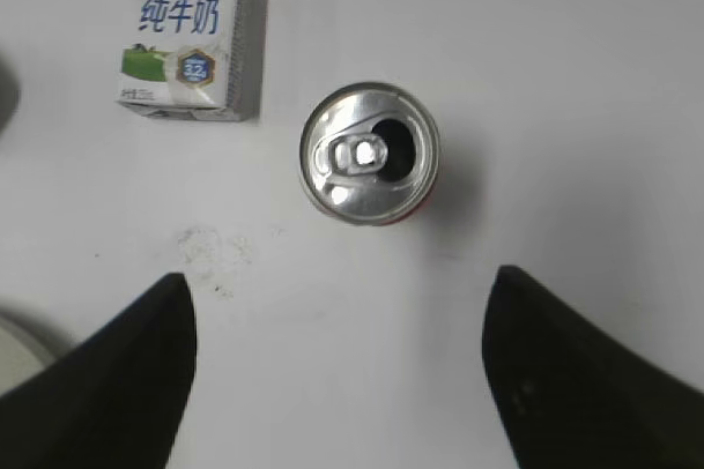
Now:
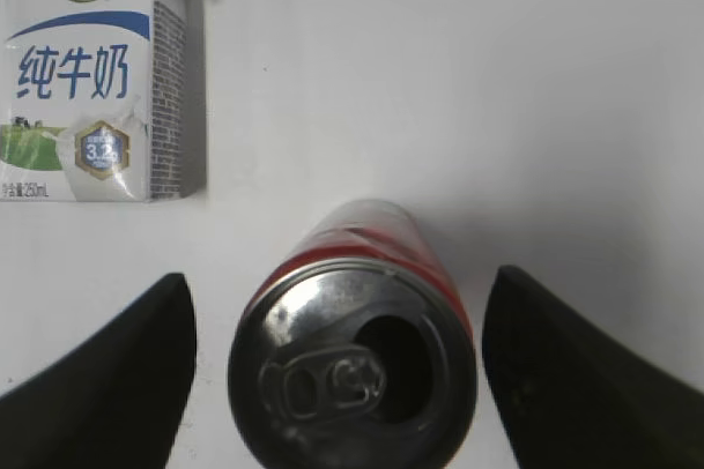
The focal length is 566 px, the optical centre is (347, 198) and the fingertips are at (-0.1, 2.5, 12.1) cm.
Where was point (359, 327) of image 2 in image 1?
[373, 125]
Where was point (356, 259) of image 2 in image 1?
[375, 86]
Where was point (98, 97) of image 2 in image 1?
[196, 33]
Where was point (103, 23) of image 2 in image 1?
out of view
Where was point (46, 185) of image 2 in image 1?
[154, 91]
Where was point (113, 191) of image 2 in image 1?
[200, 98]
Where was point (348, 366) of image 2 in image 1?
[366, 143]
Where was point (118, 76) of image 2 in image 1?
[211, 19]
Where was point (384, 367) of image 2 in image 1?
[387, 146]
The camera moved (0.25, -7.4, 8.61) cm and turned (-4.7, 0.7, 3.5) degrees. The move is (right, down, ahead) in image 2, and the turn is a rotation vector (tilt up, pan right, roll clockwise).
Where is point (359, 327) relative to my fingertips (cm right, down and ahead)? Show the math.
Same point in image 1: (373, 125)
Lens distortion: small
Corrected for the turn = (373, 125) rotated by (4.7, -0.7, -3.5) degrees = (360, 76)
Shift in y = 76 - 327 = -251 px
Pixels from centre = 76 - 198 = -122 px
Depth = (focal length × move down - pixels from centre × move ahead) / shift = (566 × (-7.4) - (-122) × 8.61) / (-251) = (-4188.4 - (-1050.42)) / (-251) = -3137.98 / (-251) = 12.5 cm
Right of the camera = (x - centre x) × depth / focal length = (359 - 347) × 12.5 / 566 = 0.3 cm
Down from the camera = (y - centre y) × depth / focal length = (327 - 198) × 12.5 / 566 = 2.8 cm
From the fingertips = (right, down, depth) - fingertips = (0.3, 2.8, 12.5) - (-0.1, 2.5, 12.1) = (0.4, 0.3, 0.4) cm
Between the fingers? yes
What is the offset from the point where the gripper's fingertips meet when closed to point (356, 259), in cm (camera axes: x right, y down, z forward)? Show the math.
Same point in image 1: (375, 86)
Lens distortion: small
Corrected for the turn = (375, 86) rotated by (4.7, -0.7, -3.5) degrees = (360, 36)
Shift in y = 36 - 259 = -223 px
Pixels from centre = 36 - 198 = -162 px
Depth = (focal length × move down - pixels from centre × move ahead) / shift = (566 × (-7.4) - (-162) × 8.61) / (-223) = (-4188.4 - (-1394.82)) / (-223) = -2793.58 / (-223) = 12.5 cm
Right of the camera = (x - centre x) × depth / focal length = (356 - 347) × 12.5 / 566 = 0.2 cm
Down from the camera = (y - centre y) × depth / focal length = (259 - 198) × 12.5 / 566 = 1.3 cm
From the fingertips = (right, down, depth) - fingertips = (0.2, 1.3, 12.5) - (-0.1, 2.5, 12.1) = (0.3, -1.2, 0.4) cm
Between the fingers? maybe
